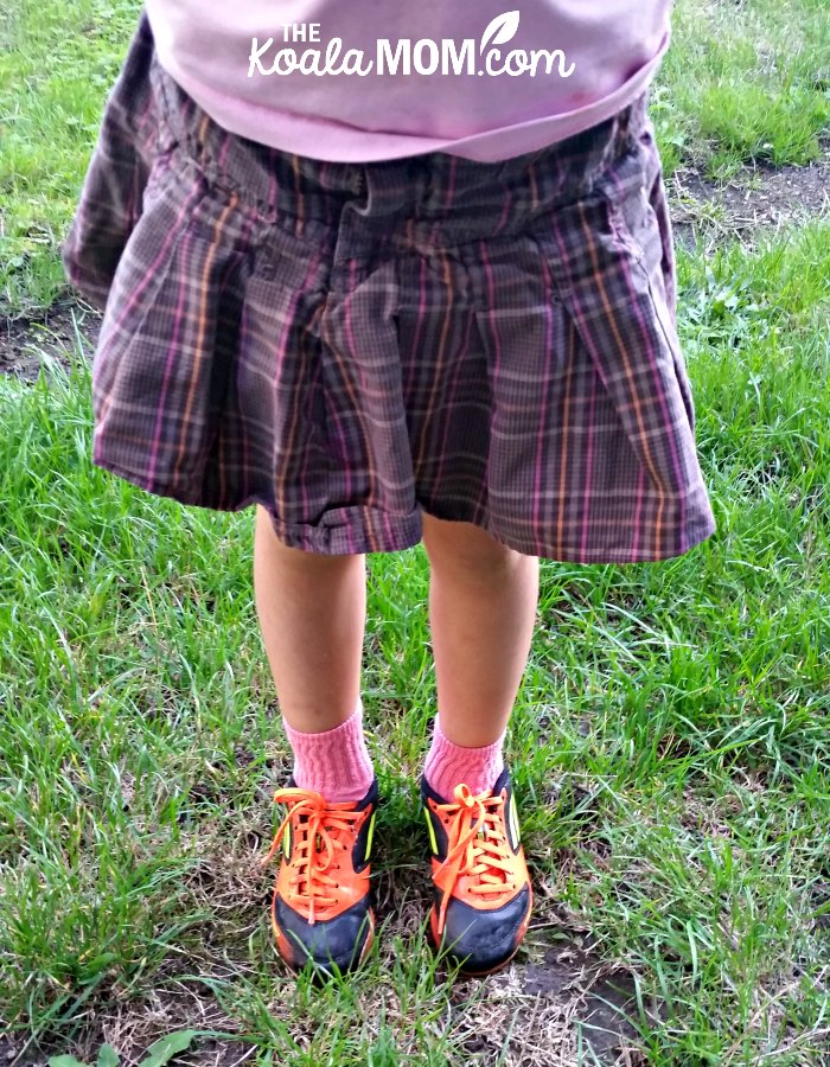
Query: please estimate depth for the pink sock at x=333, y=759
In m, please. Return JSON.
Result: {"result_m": 1.28}
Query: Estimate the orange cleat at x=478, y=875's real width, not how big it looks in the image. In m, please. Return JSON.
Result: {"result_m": 0.07}
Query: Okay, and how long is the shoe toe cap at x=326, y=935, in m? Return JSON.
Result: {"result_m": 0.06}
